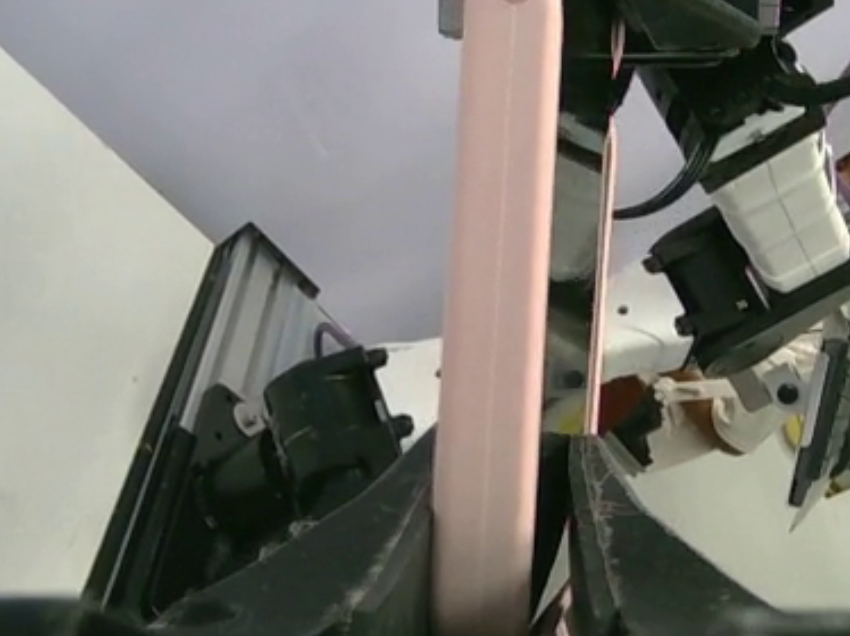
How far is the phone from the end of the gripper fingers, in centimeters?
approx 4.9 cm

